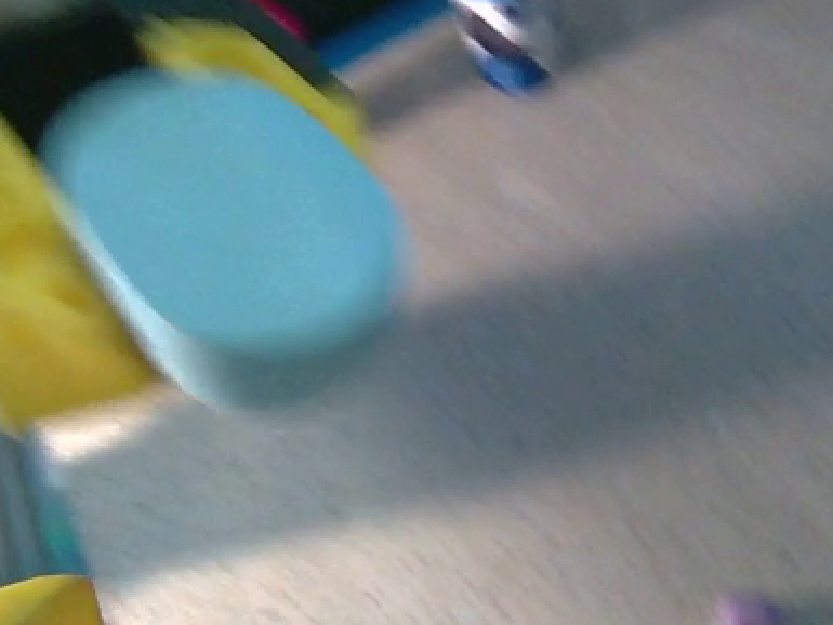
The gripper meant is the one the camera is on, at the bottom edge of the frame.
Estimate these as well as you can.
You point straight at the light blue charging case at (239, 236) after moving 0.034 m to the left and 0.027 m up.
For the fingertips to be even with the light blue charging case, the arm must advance 0.047 m.
